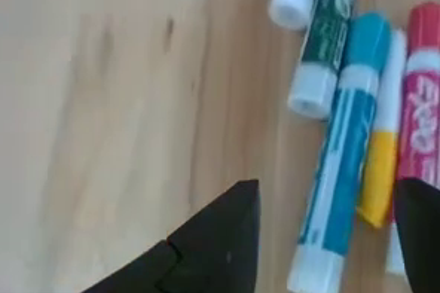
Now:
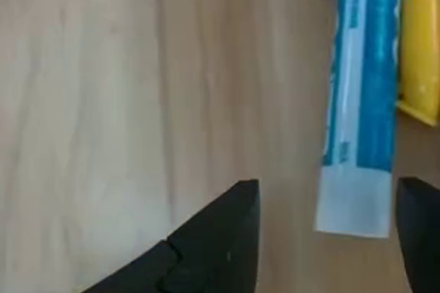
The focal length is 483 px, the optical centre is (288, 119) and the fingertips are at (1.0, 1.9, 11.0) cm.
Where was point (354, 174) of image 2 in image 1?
[319, 253]
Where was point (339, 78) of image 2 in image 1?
[319, 183]
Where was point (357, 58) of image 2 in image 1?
[334, 172]
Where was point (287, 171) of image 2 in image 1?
[271, 244]
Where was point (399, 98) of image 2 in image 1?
[358, 205]
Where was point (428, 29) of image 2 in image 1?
[385, 160]
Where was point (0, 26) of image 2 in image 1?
[83, 103]
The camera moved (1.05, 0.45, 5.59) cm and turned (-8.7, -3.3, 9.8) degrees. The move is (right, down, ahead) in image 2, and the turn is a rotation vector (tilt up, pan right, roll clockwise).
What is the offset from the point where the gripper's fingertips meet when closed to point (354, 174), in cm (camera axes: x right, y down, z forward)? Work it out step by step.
Match in image 1: (319, 253)
Lens distortion: small
Corrected for the turn = (319, 253) rotated by (8.7, 3.3, -9.8) degrees = (361, 168)
Parallax in x = 361 - 354 = 7 px, too small to triangulate
Estimated depth ≈ 11.8 cm
Right of the camera = (x - centre x) · depth / focal length = (354 - 288) · 11.8 / 483 = 1.6 cm
Down from the camera = (y - centre y) · depth / focal length = (174 - 119) · 11.8 / 483 = 1.3 cm
Offset = (right, down, depth) - fingertips = (1.6, 1.3, 11.8) - (1.0, 1.9, 11.0) = (0.6, -0.6, 0.8) cm
Between the fingers? maybe
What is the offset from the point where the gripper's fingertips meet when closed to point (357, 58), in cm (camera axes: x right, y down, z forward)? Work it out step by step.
Match in image 1: (334, 172)
Lens distortion: small
Corrected for the turn = (334, 172) rotated by (8.7, 3.3, -9.8) degrees = (364, 88)
Parallax in y = 88 - 58 = 30 px
Pixels from centre = 88 - 119 = -31 px
Depth = (focal length · move down - pixels from centre · move ahead) / parallax = (483 · 0.45 - (-31) · 5.59) / 30 = (217.35 - (-173.29)) / 30 = 390.64 / 30 = 13.0 cm
Right of the camera = (x - centre x) · depth / focal length = (357 - 288) · 13.0 / 483 = 1.9 cm
Down from the camera = (y - centre y) · depth / focal length = (58 - 119) · 13.0 / 483 = -1.6 cm
Offset = (right, down, depth) - fingertips = (1.9, -1.6, 13.0) - (1.0, 1.9, 11.0) = (0.9, -3.5, 2.0) cm
Between the fingers? no
